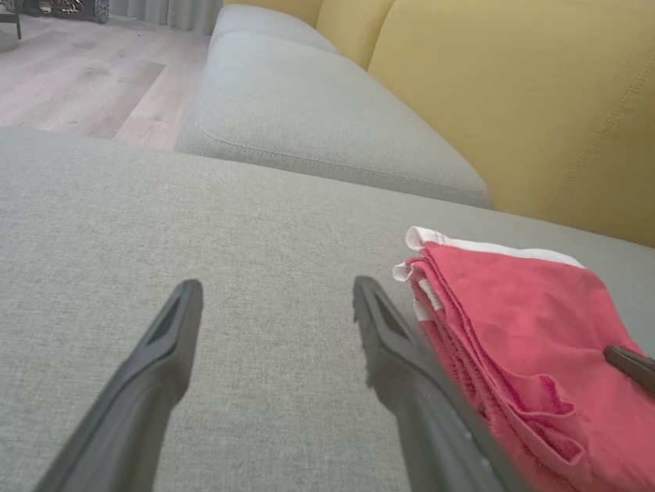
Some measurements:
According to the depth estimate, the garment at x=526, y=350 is 0.204 m from the camera.
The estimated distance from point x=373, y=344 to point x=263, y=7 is 2.923 m.
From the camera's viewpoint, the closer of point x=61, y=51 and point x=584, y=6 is point x=584, y=6.
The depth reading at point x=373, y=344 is 0.087 m.
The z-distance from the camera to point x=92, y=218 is 0.259 m.
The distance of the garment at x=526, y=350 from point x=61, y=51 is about 2.397 m.
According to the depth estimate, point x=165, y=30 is 2.868 m from the camera.
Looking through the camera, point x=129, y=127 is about 1.283 m away.
